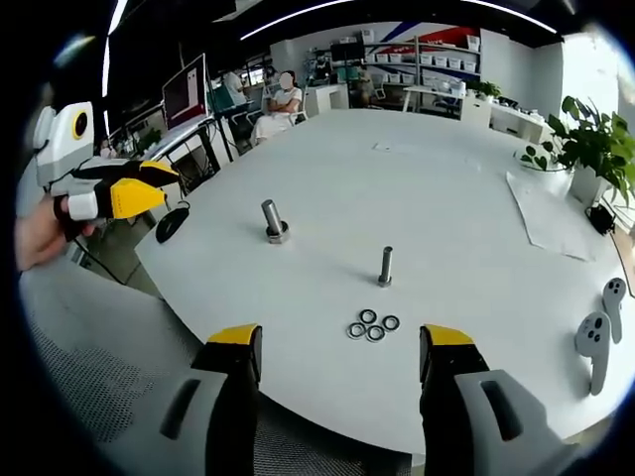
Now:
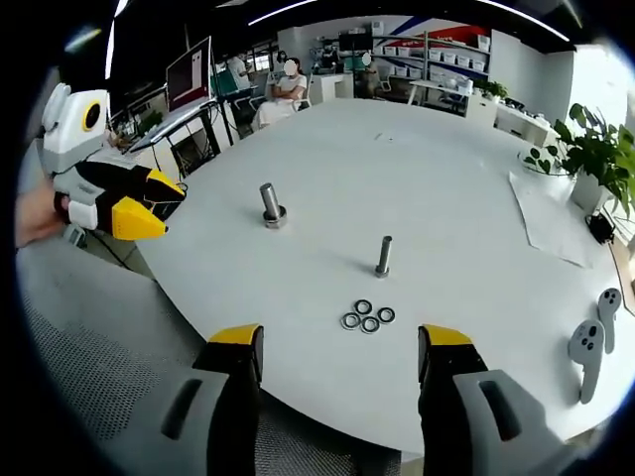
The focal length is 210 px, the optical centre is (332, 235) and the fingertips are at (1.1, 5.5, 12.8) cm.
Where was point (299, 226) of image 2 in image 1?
[301, 240]
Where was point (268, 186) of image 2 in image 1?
[269, 203]
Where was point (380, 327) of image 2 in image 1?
[386, 335]
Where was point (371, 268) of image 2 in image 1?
[374, 278]
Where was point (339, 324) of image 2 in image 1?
[345, 334]
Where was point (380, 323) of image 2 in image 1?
[385, 331]
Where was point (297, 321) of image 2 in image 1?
[302, 333]
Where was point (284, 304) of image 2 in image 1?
[289, 317]
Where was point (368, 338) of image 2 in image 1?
[373, 347]
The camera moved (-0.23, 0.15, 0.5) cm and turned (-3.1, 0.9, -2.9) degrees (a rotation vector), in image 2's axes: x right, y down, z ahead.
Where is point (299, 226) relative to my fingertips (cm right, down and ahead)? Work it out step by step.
Match in image 1: (301, 240)
Lens distortion: small
Corrected for the turn = (301, 240) rotated by (3.1, -0.9, 2.9) degrees = (298, 227)
Shift in x = 298 - 299 = -1 px, too small to triangulate
Depth ~ 30.6 cm
Right of the camera ~ -5.0 cm
Down from the camera ~ -1.4 cm
Offset = (right, down, depth) - fingertips = (-5.0, -1.4, 30.6) - (1.1, 5.5, 12.8) = (-6.1, -6.9, 17.8) cm
Would the fingertips close on that exact spot? no
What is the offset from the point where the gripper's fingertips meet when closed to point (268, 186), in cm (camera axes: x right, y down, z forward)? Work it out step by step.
Match in image 1: (269, 203)
Lens distortion: small
Corrected for the turn = (269, 203) rotated by (3.1, -0.9, 2.9) degrees = (267, 188)
Shift in y = 188 - 186 = 2 px, too small to triangulate
Depth ~ 26.5 cm
Right of the camera ~ -8.6 cm
Down from the camera ~ -6.5 cm
Offset = (right, down, depth) - fingertips = (-8.6, -6.5, 26.5) - (1.1, 5.5, 12.8) = (-9.7, -12.0, 13.7) cm
Would the fingertips close on that exact spot? no
